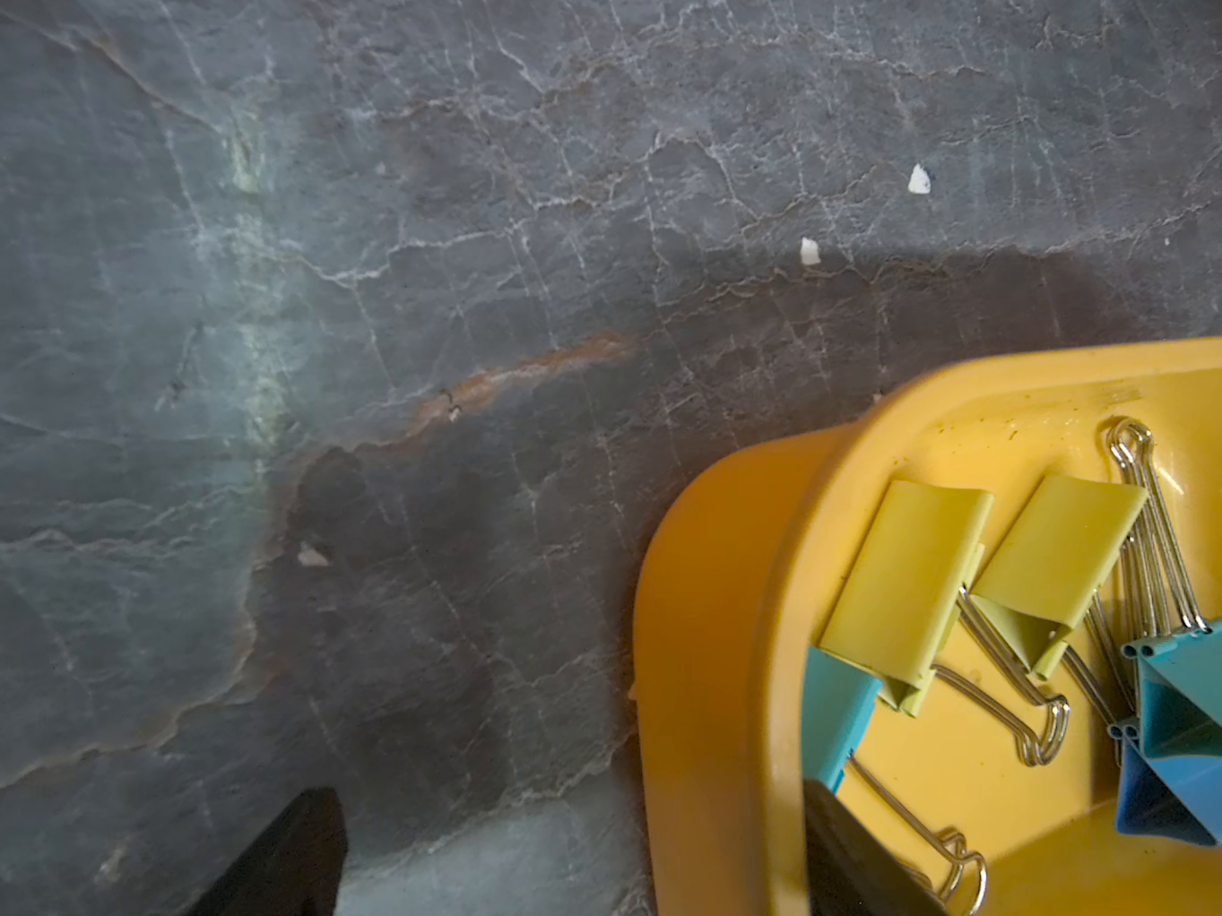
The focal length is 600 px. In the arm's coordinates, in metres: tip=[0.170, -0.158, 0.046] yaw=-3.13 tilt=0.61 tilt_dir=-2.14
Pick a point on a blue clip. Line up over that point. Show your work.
Blue clip: pixel (1220, 705)
Where the gripper would land: (496, 722)
Error right in the picture ≈ 0.205 m
Error up in the picture ≈ -0.011 m (as if seen from straight overhead; perspective puts the point's pixel above the landing spot)
Picture right, in the arm's axes = (cos(yaw), sin(yaw)) = (cos(-3.13), sin(-3.13)) = (-1.000, -0.012)
Picture up, in the arm's axes = (-sin(yaw), cos(yaw)) = (0.012, -1.000)
Move = error right · picture right + error up · picture up = 0.205 · (-1.000, -0.012) + (-0.011) · (0.012, -1.000) = (-0.205, 0.009) m
New position = tip + move = (0.170, -0.158) + (-0.205, 0.009) = (-0.035, -0.149) m
Distance to move = √((-0.205)² + 0.009²) = 0.205 m
Already lined up (within 0.02 m)? 0.205 ≥ 0.02, so no
